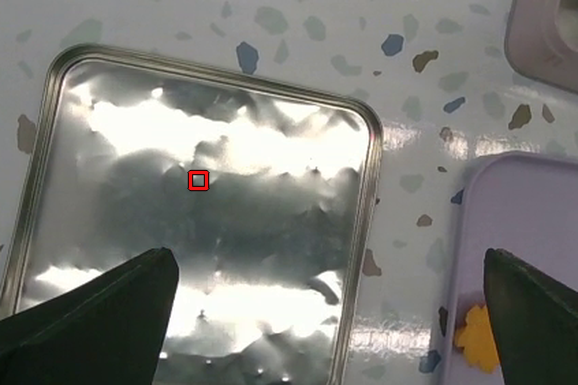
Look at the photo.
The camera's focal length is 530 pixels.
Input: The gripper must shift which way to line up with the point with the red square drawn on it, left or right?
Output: left
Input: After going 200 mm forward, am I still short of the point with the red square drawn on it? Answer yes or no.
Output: no
